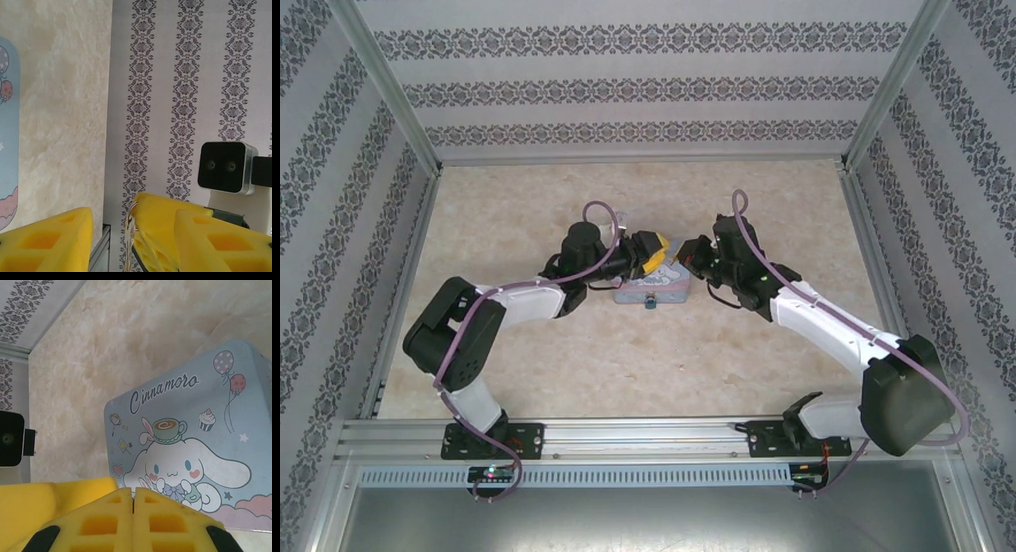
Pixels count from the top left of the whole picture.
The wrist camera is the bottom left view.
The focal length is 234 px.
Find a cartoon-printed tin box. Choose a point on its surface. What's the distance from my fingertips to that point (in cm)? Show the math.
Where the fingertips would meet: at (134, 500), depth: about 9.3 cm
Cartoon-printed tin box: at (221, 415), depth: about 16.6 cm
Ahead = object depth - fingertip depth = 16.6 - 9.3 = 7.3 cm
Right of the fingertips: about 6.3 cm
Down from the fingertips: about -3.3 cm
Distance = sqrt(ahead^2 + right^2 + down^2) = sqrt(7.3^2 + 6.3^2 + (-3.3)^2) = 10.2 cm
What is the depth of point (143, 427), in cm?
22.6
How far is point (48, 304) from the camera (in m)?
0.601
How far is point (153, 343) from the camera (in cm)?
33.0
